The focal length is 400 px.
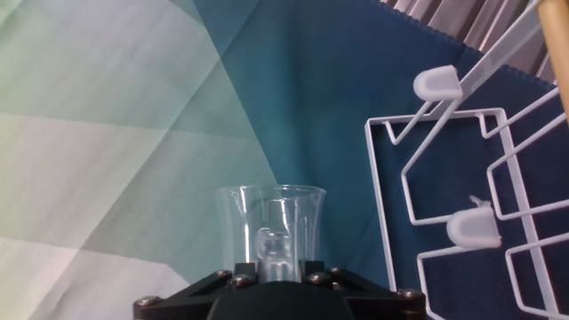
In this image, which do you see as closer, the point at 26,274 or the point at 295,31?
the point at 26,274

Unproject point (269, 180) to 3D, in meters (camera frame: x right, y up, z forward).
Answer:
(-0.016, -0.023, 0.372)

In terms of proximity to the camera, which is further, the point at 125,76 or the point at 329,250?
the point at 125,76

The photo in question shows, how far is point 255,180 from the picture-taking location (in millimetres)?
372

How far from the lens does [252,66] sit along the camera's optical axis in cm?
40.3

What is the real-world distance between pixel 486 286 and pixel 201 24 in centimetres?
36.5

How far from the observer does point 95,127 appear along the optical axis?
386 millimetres

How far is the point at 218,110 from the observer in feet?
1.282

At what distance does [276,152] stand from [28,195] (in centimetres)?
23.0

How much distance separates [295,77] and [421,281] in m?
0.220

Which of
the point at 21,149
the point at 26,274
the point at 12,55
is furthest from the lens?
the point at 12,55

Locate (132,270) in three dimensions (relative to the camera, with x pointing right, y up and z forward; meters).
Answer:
(-0.135, -0.099, 0.351)

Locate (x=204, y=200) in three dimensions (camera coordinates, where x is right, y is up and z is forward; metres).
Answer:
(-0.076, -0.040, 0.367)

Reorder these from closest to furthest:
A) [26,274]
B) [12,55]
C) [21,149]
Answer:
[26,274] → [21,149] → [12,55]

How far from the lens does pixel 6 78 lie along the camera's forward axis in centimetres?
40.0

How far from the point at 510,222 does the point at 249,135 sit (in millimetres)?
248

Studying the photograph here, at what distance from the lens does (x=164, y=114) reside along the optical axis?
390 millimetres

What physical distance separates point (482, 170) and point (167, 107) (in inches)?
11.93

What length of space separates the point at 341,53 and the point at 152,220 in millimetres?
243

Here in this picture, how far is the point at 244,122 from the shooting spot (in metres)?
0.388

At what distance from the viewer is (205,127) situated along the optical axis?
1.268 ft

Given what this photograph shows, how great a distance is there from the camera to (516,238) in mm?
353
